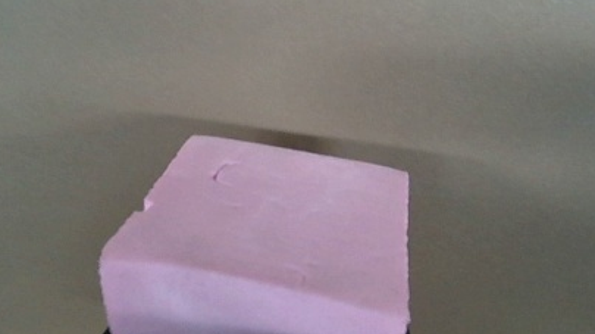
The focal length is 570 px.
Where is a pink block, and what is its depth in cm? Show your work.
Location: (257, 287)
Endpoints: (105, 303), (407, 303)
Span in pixels = 407 - 105 = 302 px
Physical span ≈ 6.2 cm
Distance from the camera = focal length × physical span / span in pixels = 570 × 6.2 / 302 = 11.7 cm
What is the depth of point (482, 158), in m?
0.211
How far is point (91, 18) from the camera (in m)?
0.197
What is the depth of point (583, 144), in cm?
21.0
